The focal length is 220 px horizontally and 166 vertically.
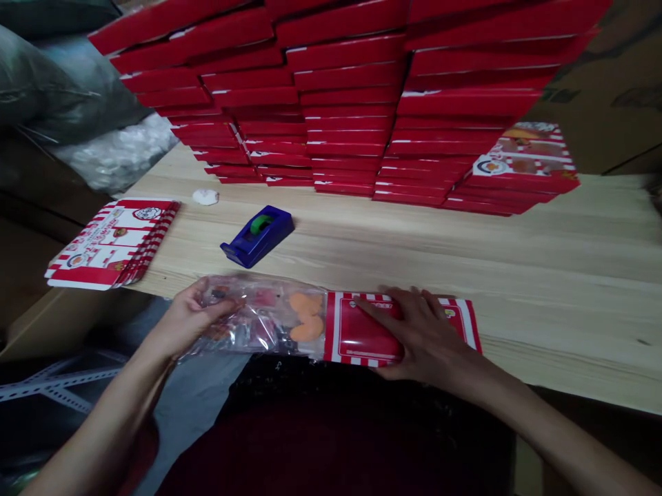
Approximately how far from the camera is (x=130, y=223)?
39.2 centimetres

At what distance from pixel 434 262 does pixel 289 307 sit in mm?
272

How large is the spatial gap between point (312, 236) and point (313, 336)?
0.233m

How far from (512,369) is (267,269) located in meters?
0.400

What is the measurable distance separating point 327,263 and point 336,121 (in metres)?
0.302

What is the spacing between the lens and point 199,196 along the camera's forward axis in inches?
19.15

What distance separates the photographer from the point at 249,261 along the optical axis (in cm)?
38.2

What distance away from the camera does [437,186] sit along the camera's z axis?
0.435 metres

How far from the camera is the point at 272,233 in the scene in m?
0.391

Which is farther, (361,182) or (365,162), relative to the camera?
(361,182)

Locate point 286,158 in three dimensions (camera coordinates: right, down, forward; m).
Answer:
(-0.091, -0.241, 0.436)

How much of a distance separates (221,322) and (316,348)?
0.471ft

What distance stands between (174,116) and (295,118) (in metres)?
0.219

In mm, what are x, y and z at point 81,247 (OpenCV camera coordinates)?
(-490, -1, 350)

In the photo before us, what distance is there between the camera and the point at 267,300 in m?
0.316

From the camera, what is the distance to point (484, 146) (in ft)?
1.104

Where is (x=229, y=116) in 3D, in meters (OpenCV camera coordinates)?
(-0.174, -0.301, 0.352)

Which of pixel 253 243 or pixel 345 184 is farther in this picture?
pixel 345 184

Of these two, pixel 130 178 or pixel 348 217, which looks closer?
pixel 348 217

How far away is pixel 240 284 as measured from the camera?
327mm

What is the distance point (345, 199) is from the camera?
51.0 cm
